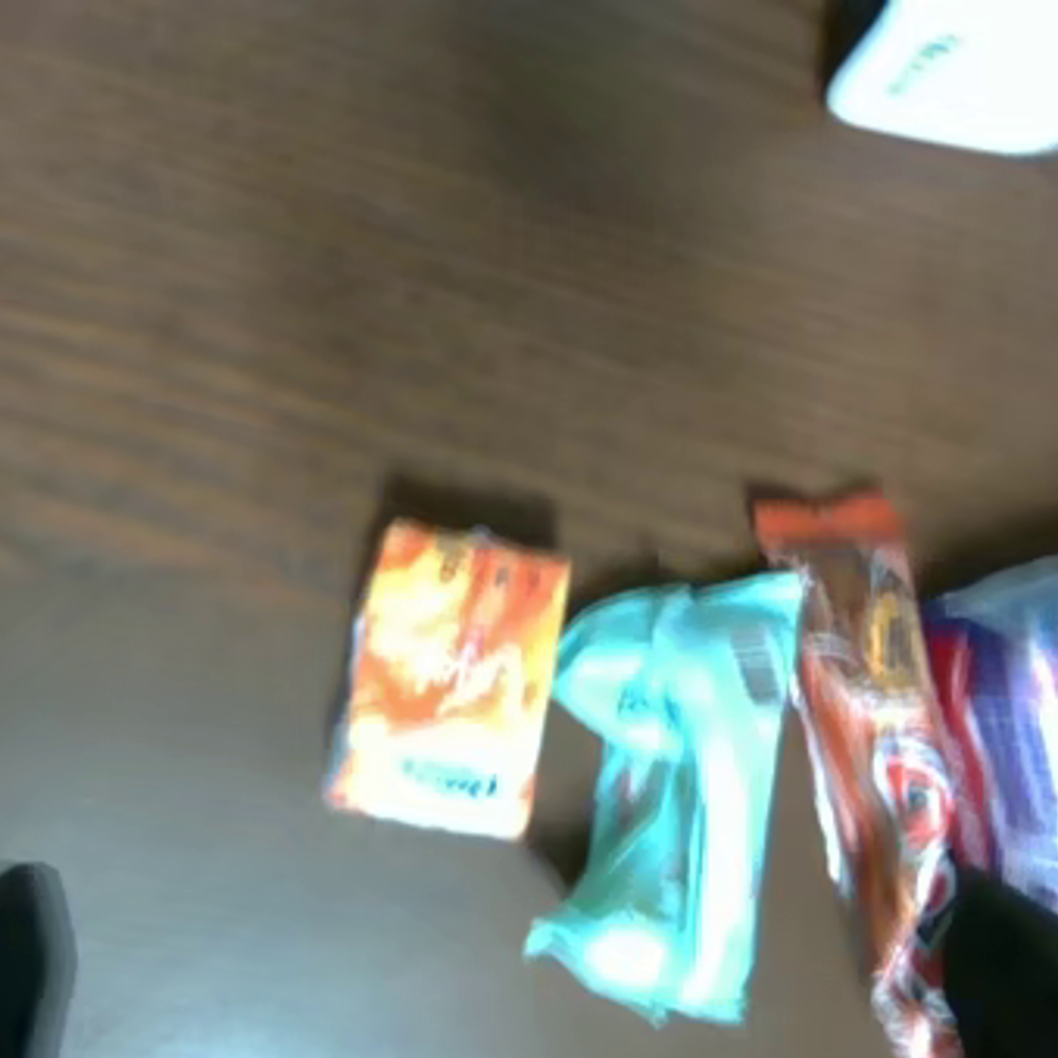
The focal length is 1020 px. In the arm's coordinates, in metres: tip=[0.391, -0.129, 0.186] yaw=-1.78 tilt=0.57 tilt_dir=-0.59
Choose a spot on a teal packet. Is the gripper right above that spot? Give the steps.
Teal packet: pixel (675, 681)
Spot straight below the gripper: (322, 725)
Offset right in the picture ≈ 0.087 m
Offset up in the picture ≈ 0.014 m
Picture right, in the arm's axes = (cos(yaw), sin(yaw)) = (cos(-1.78), sin(-1.78)) = (-0.208, -0.978)
Picture up, in the arm's axes = (-sin(yaw), cos(yaw)) = (0.978, -0.208)
Move = offset right · picture right + offset up · picture up = 0.087 · (-0.208, -0.978) + 0.014 · (0.978, -0.208) = (-0.004, -0.088) m
Target = tip + move = (0.391, -0.129) + (-0.004, -0.088) = (0.387, -0.217) m
Distance to move = √((-0.004)² + (-0.088)²) = 0.088 m
Lined up (within 0.02 m)? 0.088 ≥ 0.02, so no
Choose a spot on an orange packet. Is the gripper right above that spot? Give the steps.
Orange packet: pixel (466, 594)
Spot straight below the gripper: (322, 725)
Offset right in the picture ≈ 0.034 m
Offset up in the picture ≈ 0.037 m
Picture right, in the arm's axes = (cos(yaw), sin(yaw)) = (cos(-1.78), sin(-1.78)) = (-0.208, -0.978)
Picture up, in the arm's axes = (-sin(yaw), cos(yaw)) = (0.978, -0.208)
Move = offset right · picture right + offset up · picture up = 0.034 · (-0.208, -0.978) + 0.037 · (0.978, -0.208) = (0.029, -0.041) m
Target = tip + move = (0.391, -0.129) + (0.029, -0.041) = (0.420, -0.170) m
Distance to move = √(0.029² + (-0.041)²) = 0.050 m
Lined up (within 0.02 m)? 0.050 ≥ 0.02, so no
